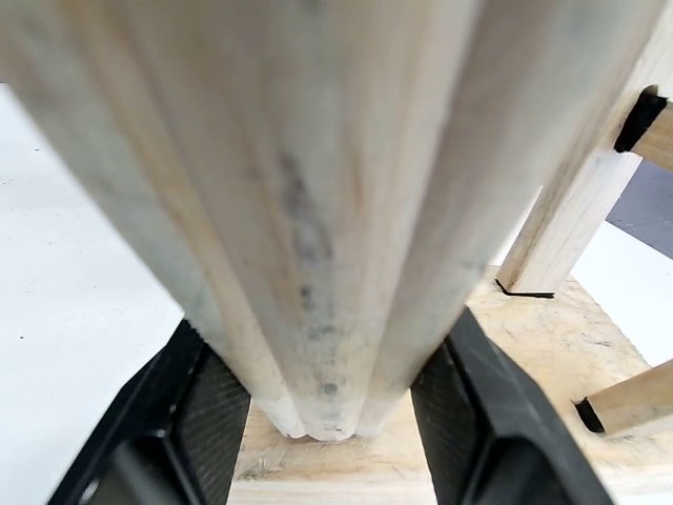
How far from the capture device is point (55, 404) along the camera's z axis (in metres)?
0.130

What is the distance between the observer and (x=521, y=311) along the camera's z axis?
193 millimetres

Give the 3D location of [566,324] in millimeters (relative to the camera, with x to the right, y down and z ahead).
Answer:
(138, 30, 188)

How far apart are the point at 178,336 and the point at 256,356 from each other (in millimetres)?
17

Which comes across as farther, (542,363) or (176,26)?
(542,363)

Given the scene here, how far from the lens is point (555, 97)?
1.22 inches

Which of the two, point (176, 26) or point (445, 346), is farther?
point (445, 346)

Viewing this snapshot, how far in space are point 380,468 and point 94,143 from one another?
0.375 feet

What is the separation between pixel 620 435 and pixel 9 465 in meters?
0.235

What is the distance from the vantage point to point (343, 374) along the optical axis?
6.4cm

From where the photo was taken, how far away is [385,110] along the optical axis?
0.030 m

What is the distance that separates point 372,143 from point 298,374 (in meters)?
0.048

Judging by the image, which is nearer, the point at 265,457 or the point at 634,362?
the point at 265,457

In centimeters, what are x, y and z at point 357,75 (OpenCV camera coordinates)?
(0.2, -1.7, 2.8)

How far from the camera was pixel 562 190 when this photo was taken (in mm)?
168

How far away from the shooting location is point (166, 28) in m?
0.026

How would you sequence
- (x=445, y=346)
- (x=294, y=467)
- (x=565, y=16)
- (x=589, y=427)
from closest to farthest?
(x=565, y=16), (x=445, y=346), (x=294, y=467), (x=589, y=427)

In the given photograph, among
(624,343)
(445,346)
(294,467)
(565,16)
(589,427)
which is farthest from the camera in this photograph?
(624,343)

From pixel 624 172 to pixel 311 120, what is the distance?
20.5 cm

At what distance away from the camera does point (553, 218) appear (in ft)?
0.570

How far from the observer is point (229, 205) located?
0.038 meters

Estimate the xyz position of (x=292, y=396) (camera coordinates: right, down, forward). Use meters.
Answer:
(-0.009, 0.029, 0.075)
